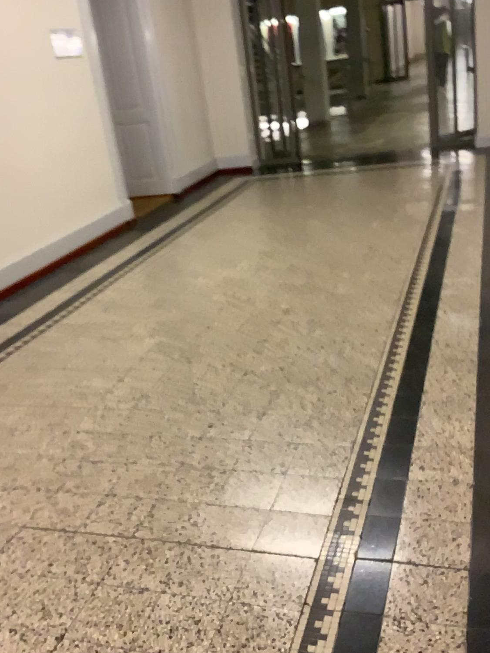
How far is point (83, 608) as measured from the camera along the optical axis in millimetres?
1931

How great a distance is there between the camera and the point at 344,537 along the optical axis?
2082 millimetres

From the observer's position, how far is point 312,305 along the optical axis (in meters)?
3.92

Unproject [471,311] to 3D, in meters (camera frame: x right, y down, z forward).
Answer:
(1.16, -0.07, 3.58)

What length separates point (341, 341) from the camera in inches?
134

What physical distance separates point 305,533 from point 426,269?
97.2 inches

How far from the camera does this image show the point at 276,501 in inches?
90.0

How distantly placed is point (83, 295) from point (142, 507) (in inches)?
103

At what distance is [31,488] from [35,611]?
2.16 ft

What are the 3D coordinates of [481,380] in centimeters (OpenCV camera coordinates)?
(96, 22, 286)

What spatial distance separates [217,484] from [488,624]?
100cm

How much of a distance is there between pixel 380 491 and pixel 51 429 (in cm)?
143

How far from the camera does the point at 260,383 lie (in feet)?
10.2

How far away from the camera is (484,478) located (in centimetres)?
224

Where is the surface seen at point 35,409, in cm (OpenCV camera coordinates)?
(-95, 37, 315)

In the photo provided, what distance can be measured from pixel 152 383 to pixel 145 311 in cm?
103

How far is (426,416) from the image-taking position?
2670mm

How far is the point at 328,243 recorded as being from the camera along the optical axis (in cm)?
498
